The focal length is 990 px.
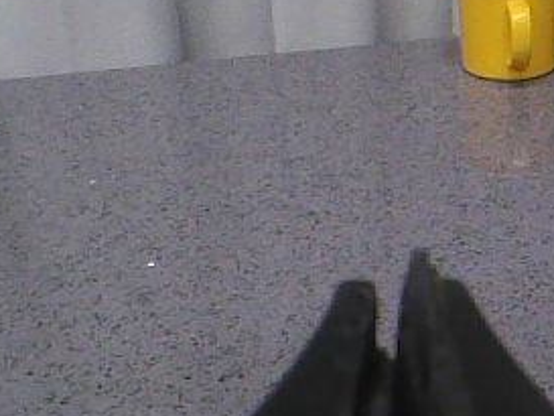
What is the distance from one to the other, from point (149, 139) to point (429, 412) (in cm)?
53.9

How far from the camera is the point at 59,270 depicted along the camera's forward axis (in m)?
0.49

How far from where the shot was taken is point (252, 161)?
1.888 feet

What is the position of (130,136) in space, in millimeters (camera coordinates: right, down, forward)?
(-89, -44, 626)

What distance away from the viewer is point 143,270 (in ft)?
1.58

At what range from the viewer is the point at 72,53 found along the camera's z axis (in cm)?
72.5

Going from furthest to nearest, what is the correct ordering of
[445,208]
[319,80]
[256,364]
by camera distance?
1. [319,80]
2. [445,208]
3. [256,364]

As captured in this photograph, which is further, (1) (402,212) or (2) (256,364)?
(1) (402,212)

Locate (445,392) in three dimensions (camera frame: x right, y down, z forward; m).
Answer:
(0.015, 0.017, 0.090)

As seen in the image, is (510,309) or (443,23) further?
(443,23)

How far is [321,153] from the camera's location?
57.7cm

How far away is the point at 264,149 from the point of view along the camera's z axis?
58.8cm

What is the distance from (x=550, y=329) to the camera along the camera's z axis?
402mm

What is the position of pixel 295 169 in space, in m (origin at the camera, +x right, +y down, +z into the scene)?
(0.010, -0.021, 0.559)

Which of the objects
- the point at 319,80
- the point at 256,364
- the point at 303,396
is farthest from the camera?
the point at 319,80

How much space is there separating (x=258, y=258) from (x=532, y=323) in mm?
137

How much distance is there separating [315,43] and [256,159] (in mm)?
187

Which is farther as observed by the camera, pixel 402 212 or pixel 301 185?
pixel 301 185

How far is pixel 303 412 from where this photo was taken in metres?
0.09

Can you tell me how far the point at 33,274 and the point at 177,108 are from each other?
0.655 ft

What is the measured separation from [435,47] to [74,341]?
382 mm

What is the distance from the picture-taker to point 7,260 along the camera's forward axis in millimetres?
506

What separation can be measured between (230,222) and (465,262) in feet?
0.42
